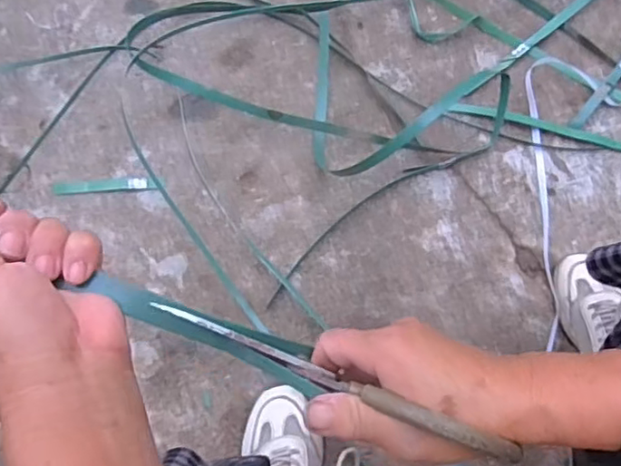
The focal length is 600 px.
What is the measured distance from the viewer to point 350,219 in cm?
84.1

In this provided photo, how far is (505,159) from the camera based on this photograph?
33.46 inches

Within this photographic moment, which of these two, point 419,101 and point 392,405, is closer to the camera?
point 392,405

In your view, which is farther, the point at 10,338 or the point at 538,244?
the point at 538,244

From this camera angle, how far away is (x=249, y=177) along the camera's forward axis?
2.860 ft

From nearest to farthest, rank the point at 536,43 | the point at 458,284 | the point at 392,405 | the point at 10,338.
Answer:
the point at 10,338
the point at 392,405
the point at 458,284
the point at 536,43

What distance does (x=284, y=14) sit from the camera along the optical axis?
3.102ft

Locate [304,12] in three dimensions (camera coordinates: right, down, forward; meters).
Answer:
(-0.007, -0.345, 0.930)

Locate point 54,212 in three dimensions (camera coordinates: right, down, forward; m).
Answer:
(-0.347, -0.030, 0.877)

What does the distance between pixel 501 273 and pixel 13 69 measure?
0.775 metres

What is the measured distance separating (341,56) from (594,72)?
1.297 ft

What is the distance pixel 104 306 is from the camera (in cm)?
30.8

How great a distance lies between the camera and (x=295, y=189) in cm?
86.3

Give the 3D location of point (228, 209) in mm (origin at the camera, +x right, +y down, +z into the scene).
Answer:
(-109, -34, 852)

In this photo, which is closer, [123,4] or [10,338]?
[10,338]

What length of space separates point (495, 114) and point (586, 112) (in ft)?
0.455

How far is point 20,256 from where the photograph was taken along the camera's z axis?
31.2 cm

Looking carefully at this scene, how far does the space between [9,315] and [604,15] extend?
95.6 centimetres

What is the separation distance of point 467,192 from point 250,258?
0.318m

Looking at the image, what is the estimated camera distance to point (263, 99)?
90.8cm

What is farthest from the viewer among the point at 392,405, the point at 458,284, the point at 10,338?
the point at 458,284

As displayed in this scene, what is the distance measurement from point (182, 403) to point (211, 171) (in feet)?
1.023

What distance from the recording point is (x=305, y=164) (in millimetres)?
873
